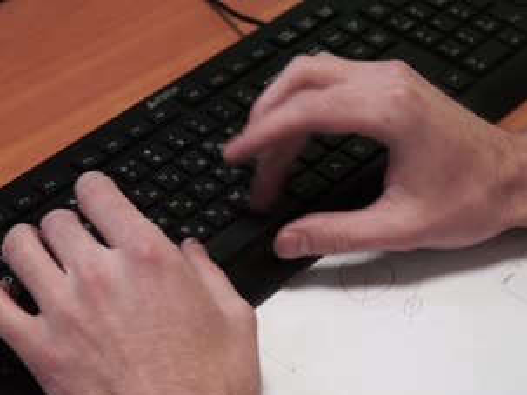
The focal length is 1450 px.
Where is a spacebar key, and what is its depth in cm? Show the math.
Pixel: (246, 234)
Edges: (211, 253), (291, 207)
Apparent size = sqrt((291 - 211)^2 + (253 - 207)^2) = 92 px
Actual size ≈ 6.5 cm
Distance from the camera = focal length * actual size / apparent size = 1450 * 6.5 / 92 = 102.4 cm
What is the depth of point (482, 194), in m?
1.020
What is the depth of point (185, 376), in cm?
90.7
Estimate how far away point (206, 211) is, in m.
1.031
